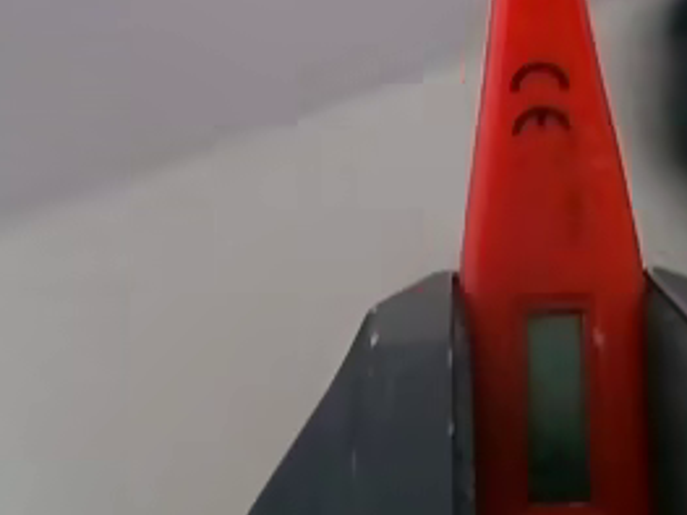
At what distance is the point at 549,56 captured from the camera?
89 mm

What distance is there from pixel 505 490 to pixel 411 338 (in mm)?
14

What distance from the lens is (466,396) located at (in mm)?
76

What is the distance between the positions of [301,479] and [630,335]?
0.101ft

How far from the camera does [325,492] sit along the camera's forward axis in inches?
2.67

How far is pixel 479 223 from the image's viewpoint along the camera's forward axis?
0.087 meters

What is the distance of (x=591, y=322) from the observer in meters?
0.083

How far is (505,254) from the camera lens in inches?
3.35

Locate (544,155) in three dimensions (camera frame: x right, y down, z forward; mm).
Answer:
(17, -9, 87)

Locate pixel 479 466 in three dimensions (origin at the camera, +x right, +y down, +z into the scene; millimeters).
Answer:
(11, 17, 82)

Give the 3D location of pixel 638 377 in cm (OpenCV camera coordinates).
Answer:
(2.4, 1.0, 8.3)

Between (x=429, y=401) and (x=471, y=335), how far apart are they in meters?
0.012

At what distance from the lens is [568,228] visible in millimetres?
85

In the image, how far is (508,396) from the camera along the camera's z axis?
83 millimetres

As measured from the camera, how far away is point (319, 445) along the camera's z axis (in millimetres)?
72

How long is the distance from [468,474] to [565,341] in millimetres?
19
